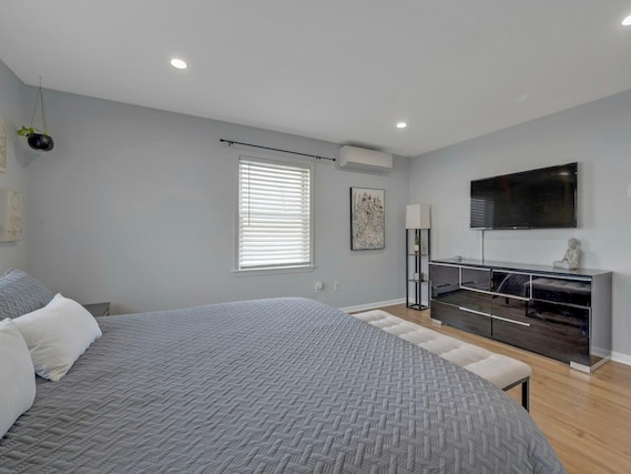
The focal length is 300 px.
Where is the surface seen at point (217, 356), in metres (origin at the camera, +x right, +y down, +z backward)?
(-0.42, 0.53, -1.33)

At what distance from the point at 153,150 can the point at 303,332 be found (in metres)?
2.66

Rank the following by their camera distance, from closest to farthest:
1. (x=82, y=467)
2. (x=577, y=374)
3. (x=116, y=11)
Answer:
1. (x=82, y=467)
2. (x=116, y=11)
3. (x=577, y=374)

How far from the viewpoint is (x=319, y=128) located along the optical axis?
3634 mm

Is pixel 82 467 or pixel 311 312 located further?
pixel 311 312

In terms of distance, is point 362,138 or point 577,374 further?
point 362,138

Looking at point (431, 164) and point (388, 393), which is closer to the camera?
point (388, 393)

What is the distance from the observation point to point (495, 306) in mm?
3121

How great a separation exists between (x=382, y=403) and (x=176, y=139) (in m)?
3.30

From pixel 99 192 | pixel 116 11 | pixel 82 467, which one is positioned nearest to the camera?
pixel 82 467

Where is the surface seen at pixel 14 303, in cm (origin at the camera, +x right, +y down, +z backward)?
(-135, 30, -142)

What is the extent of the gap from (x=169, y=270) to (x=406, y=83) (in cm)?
298

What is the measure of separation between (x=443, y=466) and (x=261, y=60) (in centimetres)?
256

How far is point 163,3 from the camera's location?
5.72 feet

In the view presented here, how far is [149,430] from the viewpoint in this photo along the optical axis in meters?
0.85

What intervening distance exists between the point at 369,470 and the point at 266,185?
132 inches

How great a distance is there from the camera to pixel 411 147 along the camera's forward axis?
4341mm

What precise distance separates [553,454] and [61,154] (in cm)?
394

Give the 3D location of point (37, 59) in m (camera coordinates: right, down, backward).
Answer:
(-2.09, -1.34, -2.35)

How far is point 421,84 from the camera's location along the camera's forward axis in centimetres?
254

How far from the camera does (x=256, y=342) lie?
1490 millimetres

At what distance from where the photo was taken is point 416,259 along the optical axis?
4645 millimetres

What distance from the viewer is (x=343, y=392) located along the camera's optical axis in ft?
3.28
